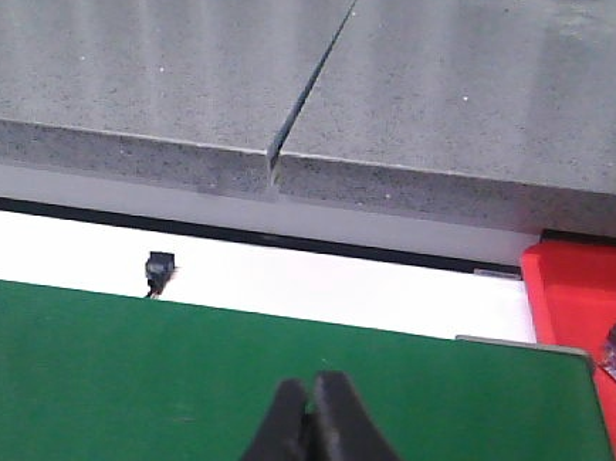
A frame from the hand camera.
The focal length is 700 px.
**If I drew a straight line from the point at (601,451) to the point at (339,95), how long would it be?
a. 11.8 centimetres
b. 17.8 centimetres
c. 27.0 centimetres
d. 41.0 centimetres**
d.

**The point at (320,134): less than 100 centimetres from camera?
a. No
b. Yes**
b.

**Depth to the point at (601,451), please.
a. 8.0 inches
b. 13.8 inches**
b.

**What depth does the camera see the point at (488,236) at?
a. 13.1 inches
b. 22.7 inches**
b.

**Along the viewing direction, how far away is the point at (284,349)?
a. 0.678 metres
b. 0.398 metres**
b.

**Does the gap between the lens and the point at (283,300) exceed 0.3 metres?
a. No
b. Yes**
b.

